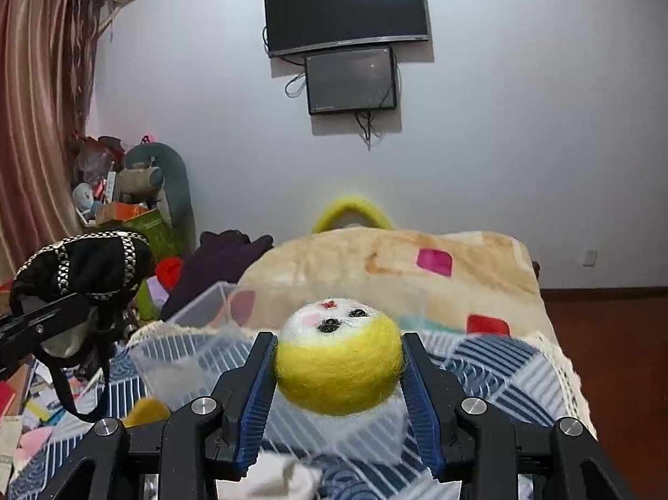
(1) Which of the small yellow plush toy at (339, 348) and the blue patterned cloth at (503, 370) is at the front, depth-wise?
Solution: The small yellow plush toy
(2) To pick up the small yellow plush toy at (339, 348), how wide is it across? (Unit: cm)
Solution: Approximately 4.2 cm
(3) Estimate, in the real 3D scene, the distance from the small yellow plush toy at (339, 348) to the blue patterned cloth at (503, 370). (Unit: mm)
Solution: Approximately 231 mm
